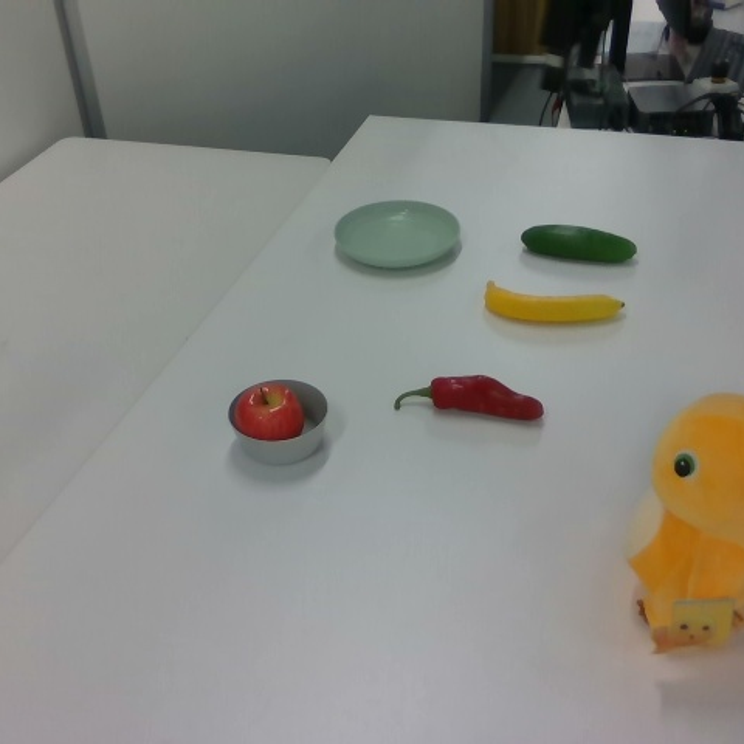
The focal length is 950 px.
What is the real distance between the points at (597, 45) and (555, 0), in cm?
13.0
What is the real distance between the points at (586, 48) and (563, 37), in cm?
12.4
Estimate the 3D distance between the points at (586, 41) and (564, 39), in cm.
12.2
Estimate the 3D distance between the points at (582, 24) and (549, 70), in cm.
4.9
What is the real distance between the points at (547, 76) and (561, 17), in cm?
6.3
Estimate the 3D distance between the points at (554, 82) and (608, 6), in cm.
9.8
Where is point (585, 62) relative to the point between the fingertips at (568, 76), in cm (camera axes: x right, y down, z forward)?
2.5, -2.3, 2.8
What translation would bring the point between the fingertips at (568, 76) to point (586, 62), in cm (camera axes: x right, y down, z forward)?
2.6, -2.3, 2.7
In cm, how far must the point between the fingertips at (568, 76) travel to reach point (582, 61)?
4.4
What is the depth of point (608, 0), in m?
0.905
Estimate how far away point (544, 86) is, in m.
0.911
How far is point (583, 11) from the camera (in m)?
0.879
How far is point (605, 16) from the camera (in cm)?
92.8
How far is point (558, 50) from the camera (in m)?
0.864
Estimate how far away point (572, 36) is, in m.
0.874
